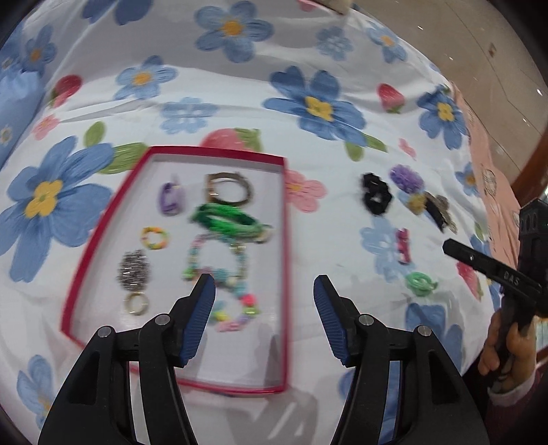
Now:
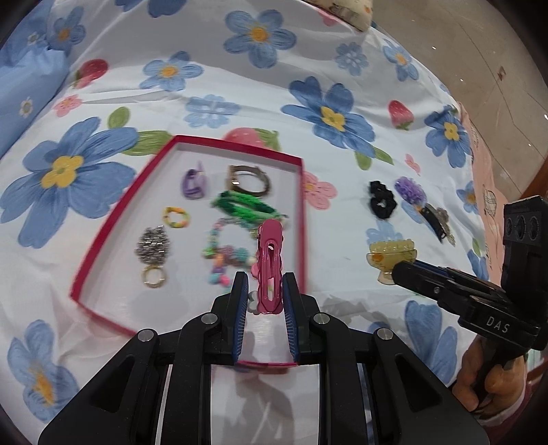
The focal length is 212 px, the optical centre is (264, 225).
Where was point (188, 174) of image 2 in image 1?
[165, 188]
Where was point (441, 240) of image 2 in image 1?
[442, 230]
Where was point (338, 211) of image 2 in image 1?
[328, 212]
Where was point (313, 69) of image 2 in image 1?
[293, 58]
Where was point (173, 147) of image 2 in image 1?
[149, 160]
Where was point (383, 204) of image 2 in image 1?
[377, 198]
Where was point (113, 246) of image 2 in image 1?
[96, 274]
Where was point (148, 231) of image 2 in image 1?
[127, 255]
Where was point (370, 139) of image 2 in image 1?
[361, 126]
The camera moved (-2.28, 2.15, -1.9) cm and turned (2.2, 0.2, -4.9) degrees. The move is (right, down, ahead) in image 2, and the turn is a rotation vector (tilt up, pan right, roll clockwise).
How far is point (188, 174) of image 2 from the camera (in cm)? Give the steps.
Same point in image 1: (165, 188)
Lens distortion: too large to triangulate
Estimated depth ≈ 27.4 cm
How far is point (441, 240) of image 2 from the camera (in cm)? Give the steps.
Same point in image 1: (442, 230)
Lens distortion: too large to triangulate
Estimated depth ≈ 35.3 cm
